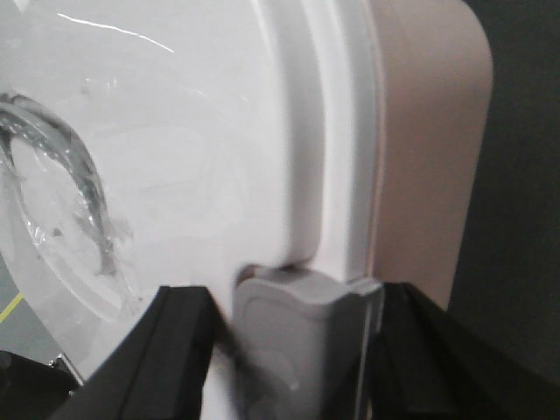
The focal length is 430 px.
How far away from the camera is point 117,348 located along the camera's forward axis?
82 millimetres

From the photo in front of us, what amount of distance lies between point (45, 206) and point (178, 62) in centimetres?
12.6

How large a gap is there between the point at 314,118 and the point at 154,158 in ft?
0.169

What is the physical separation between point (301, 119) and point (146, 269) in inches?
3.31

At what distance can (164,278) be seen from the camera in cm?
12.8

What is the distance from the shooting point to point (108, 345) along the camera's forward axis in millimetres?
196

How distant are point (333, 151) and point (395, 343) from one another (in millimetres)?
39

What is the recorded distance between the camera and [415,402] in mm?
72

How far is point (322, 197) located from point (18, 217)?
0.197 metres

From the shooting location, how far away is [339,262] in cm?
8.7

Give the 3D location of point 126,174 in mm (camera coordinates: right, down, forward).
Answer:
(-43, -6, 121)

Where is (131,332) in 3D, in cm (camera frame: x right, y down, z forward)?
(-2.9, 2.7, 8.5)

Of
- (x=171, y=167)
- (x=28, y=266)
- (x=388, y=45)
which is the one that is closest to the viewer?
(x=388, y=45)

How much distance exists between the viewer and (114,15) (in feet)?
0.332

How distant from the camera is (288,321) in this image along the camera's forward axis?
3.34 inches

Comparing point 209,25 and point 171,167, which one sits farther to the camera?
point 171,167

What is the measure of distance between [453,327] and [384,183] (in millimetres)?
32

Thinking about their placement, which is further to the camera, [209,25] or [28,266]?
[28,266]

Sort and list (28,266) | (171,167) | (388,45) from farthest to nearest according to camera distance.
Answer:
(28,266), (171,167), (388,45)

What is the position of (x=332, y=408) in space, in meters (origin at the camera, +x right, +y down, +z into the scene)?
(0.011, 0.045, 0.092)

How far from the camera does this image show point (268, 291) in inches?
3.44

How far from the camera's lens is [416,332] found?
87mm

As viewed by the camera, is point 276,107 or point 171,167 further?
point 171,167
